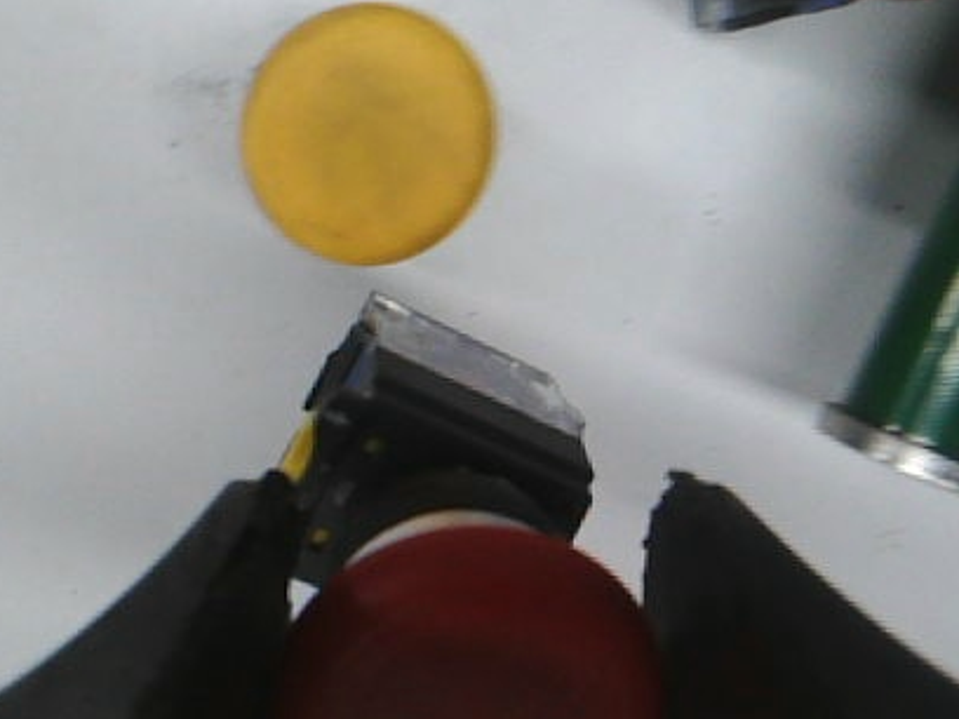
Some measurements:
(1) Does the yellow button seen at x=370, y=104 fit in 0.8 inches of space side to side? Return a boolean.
Solution: False
(2) Give me the depth of the yellow button seen at x=370, y=104. No need to be exact. Don't use digits.
Solution: Seven inches.
